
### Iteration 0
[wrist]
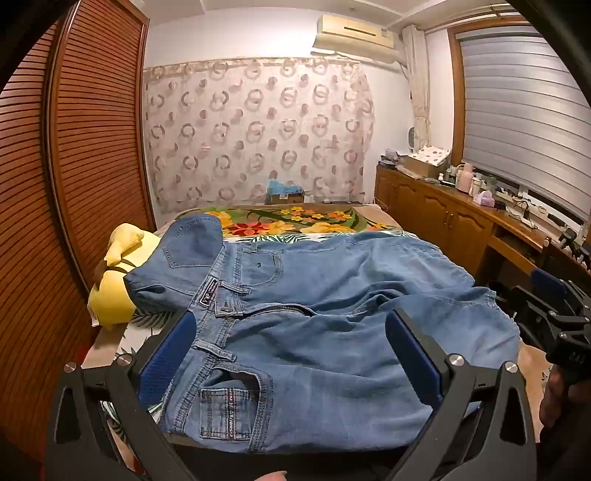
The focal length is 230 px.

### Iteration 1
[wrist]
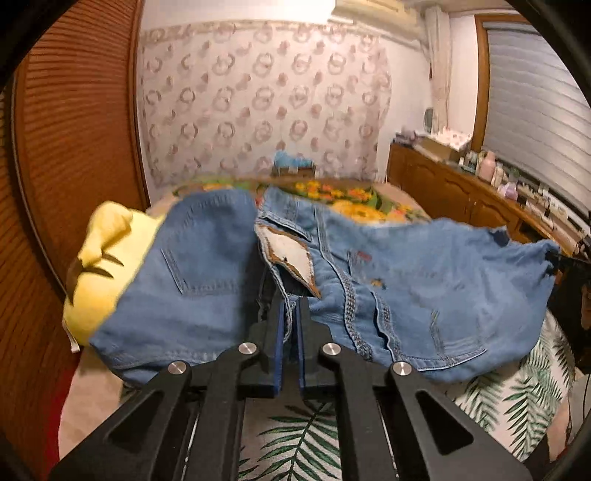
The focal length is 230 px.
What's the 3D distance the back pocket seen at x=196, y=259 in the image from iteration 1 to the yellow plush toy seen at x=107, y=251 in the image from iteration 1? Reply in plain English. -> The distance is about 0.32 m.
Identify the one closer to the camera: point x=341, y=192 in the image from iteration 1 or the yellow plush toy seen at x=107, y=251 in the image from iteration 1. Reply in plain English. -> Pretty sure it's the yellow plush toy seen at x=107, y=251 in the image from iteration 1.
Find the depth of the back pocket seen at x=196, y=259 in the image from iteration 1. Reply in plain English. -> Roughly 0.22 m from the viewpoint.
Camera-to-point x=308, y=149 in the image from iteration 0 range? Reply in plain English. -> It's about 1.99 m away.
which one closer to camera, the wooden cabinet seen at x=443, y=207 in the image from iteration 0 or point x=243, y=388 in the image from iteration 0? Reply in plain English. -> That's point x=243, y=388 in the image from iteration 0.
